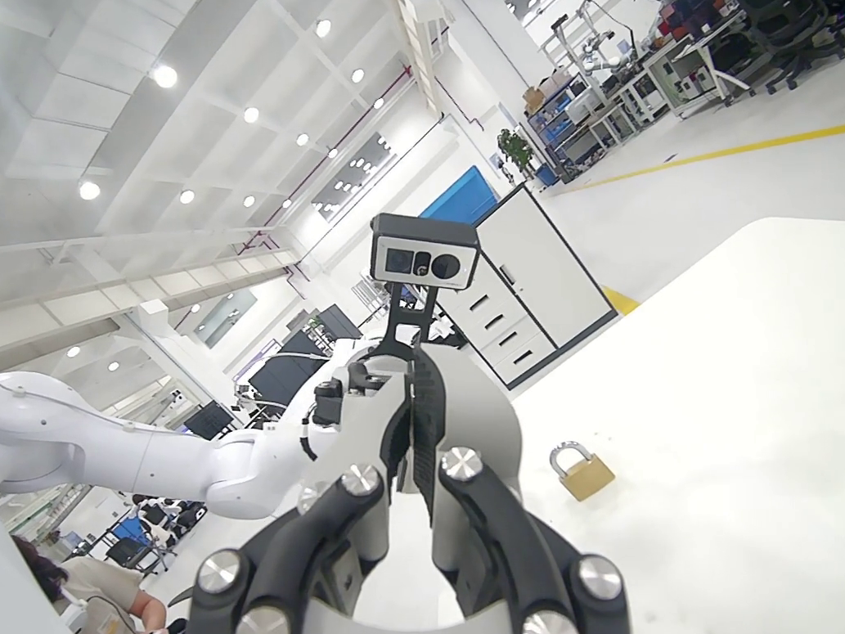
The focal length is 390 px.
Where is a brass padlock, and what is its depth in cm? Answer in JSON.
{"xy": [591, 473], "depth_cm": 38.4}
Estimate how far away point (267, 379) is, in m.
4.226
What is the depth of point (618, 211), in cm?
359.6
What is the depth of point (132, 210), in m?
4.499
